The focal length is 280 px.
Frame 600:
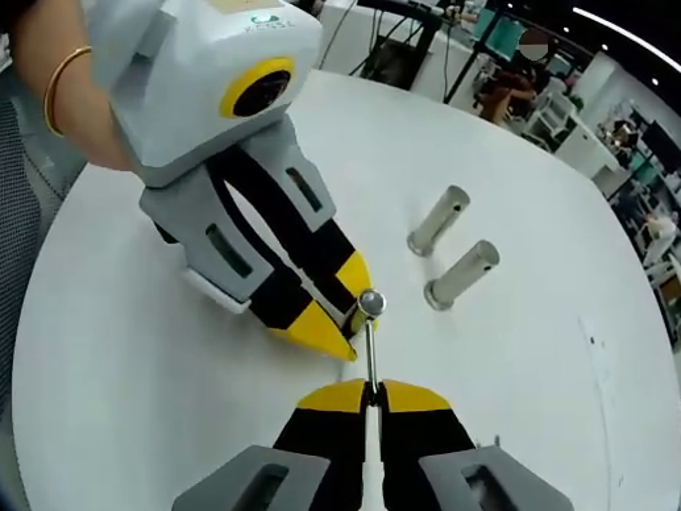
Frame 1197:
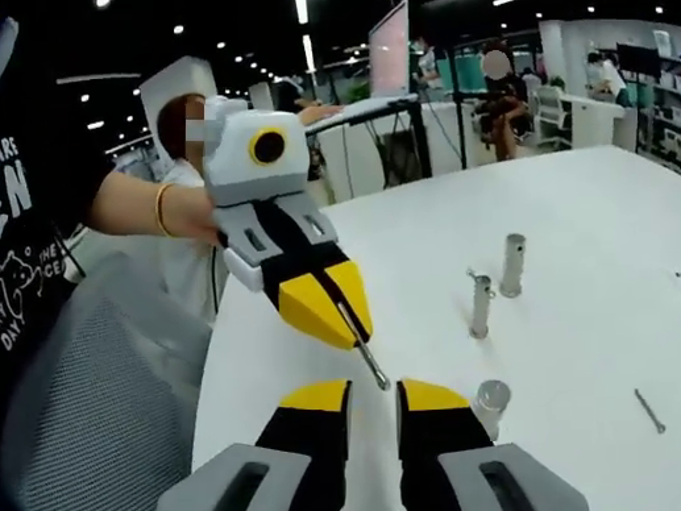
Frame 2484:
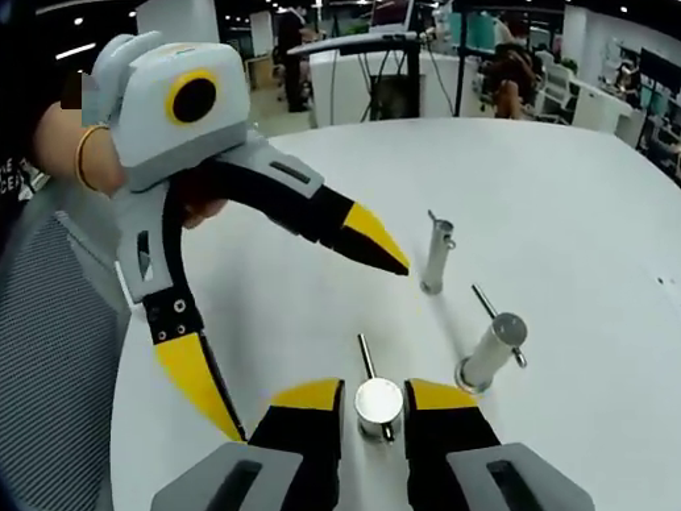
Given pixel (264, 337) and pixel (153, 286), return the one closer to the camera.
pixel (153, 286)

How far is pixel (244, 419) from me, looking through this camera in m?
0.153 m

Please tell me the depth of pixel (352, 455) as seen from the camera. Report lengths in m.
0.133 m

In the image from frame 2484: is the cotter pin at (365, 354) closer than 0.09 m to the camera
no

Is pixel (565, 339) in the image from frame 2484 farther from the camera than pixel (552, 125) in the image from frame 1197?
no

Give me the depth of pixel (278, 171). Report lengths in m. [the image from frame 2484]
0.153 m

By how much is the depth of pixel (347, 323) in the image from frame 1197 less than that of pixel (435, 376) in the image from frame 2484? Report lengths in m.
0.023 m

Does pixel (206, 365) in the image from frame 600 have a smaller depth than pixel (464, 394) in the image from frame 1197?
yes

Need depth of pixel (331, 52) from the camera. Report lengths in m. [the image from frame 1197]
4.191 m

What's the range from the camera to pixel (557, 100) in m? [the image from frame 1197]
2.230 m

